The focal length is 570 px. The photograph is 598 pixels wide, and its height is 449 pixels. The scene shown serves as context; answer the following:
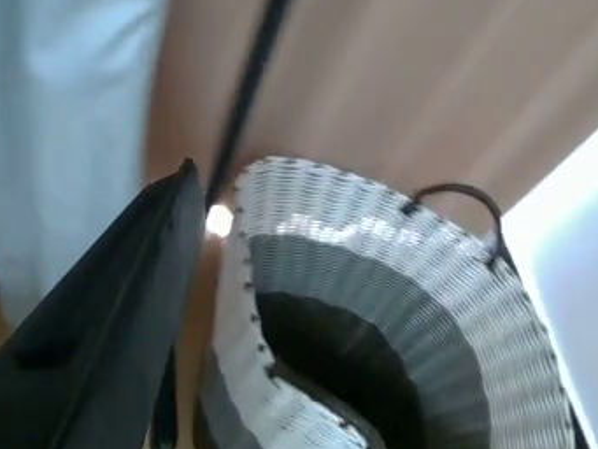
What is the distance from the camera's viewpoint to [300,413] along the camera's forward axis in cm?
52.4

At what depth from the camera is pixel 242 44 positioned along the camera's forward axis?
2.602 ft

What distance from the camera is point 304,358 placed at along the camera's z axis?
97.1 cm

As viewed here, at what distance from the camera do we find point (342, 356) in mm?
988

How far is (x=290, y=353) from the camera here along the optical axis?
3.149 feet
